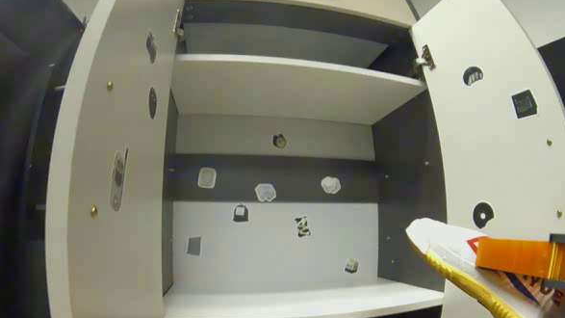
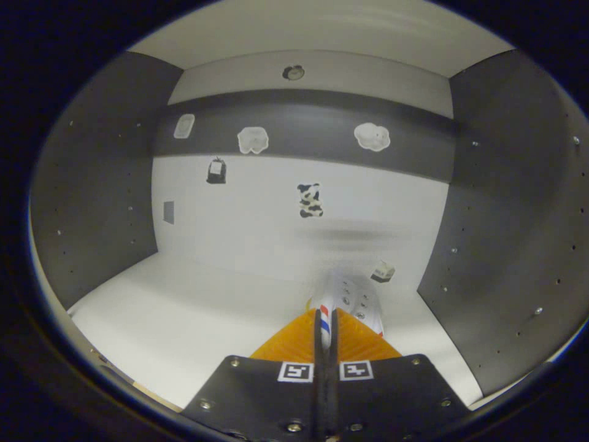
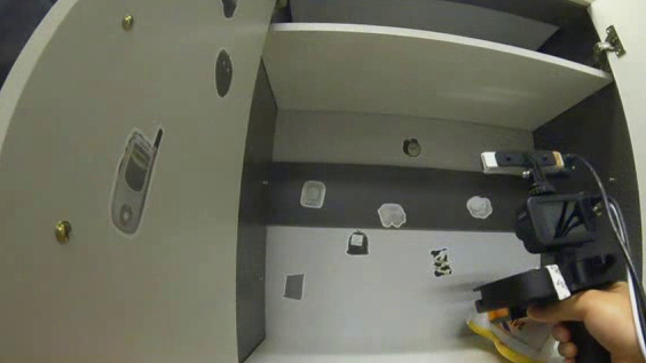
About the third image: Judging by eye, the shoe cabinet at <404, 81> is 50.4cm from the camera.
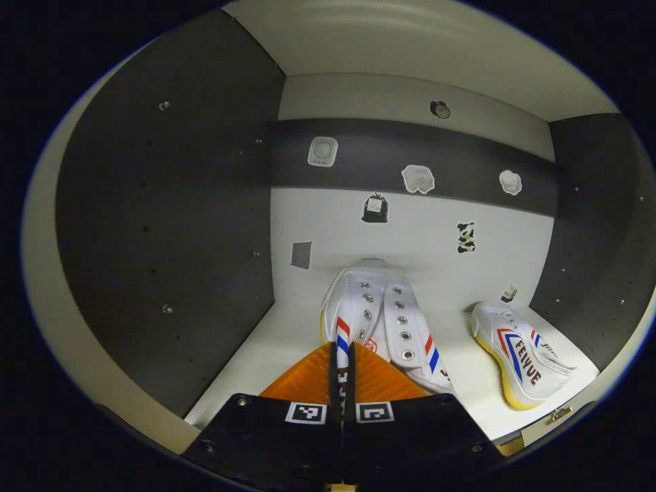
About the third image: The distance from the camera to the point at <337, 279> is 54.4cm.
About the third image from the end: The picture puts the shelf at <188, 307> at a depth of 21.3cm.
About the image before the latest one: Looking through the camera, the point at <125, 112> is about 13.5cm away.
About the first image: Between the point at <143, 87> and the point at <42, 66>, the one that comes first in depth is the point at <143, 87>.
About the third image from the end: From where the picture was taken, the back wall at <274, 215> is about 28.0cm away.
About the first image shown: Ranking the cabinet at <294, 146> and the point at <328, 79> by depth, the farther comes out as the cabinet at <294, 146>.
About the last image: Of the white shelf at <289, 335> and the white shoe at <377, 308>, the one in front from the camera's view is the white shoe.
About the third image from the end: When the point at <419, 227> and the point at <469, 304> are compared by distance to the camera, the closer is the point at <469, 304>.
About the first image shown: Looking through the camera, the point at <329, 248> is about 67.0cm away.
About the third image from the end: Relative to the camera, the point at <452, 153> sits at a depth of 20.8cm.
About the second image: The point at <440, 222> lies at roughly 24.1cm from the camera.
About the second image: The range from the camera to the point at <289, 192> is 26.6cm.
